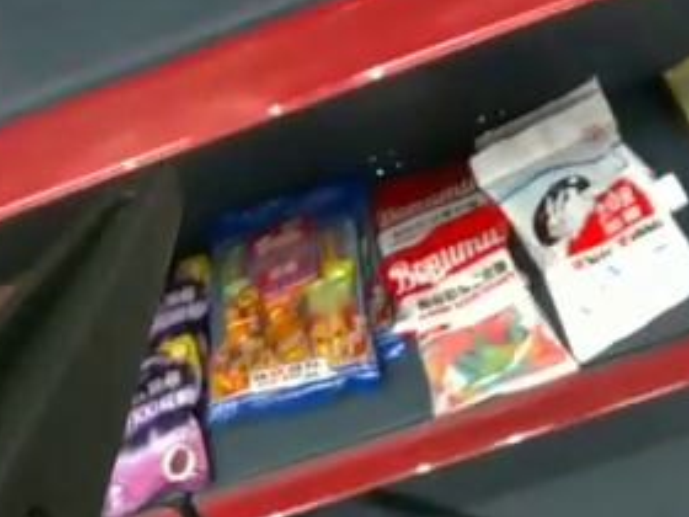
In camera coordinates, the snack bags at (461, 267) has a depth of 732 mm.
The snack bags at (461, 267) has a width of 115 mm.
